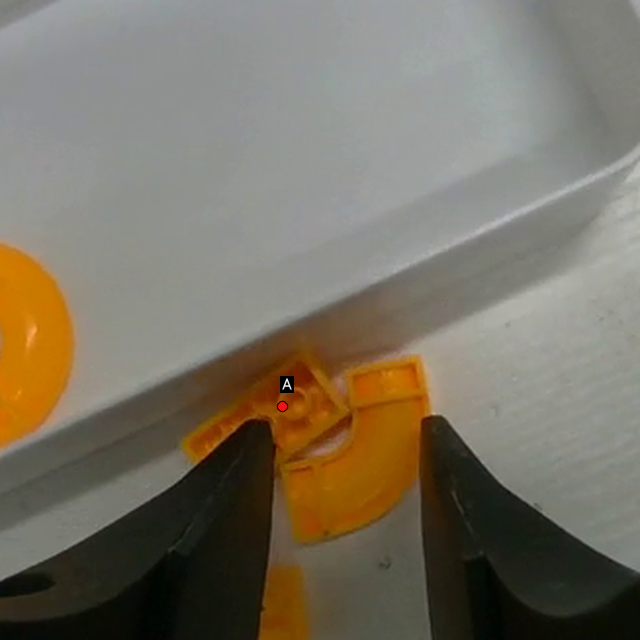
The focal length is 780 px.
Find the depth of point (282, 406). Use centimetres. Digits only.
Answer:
14.9
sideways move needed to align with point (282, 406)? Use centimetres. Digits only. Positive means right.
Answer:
-1.2
